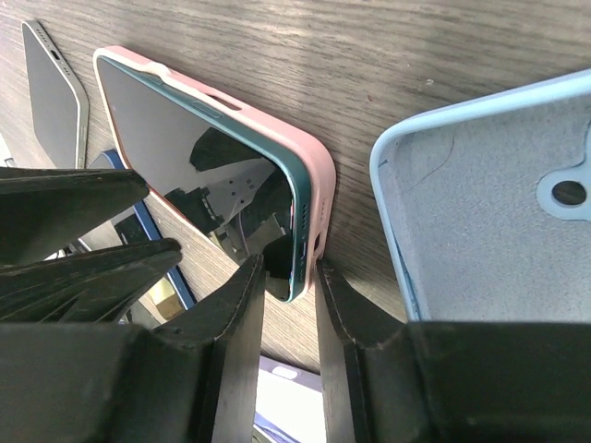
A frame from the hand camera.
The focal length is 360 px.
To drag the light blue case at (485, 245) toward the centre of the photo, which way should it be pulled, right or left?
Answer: left
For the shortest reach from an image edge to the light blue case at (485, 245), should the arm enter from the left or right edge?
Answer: right
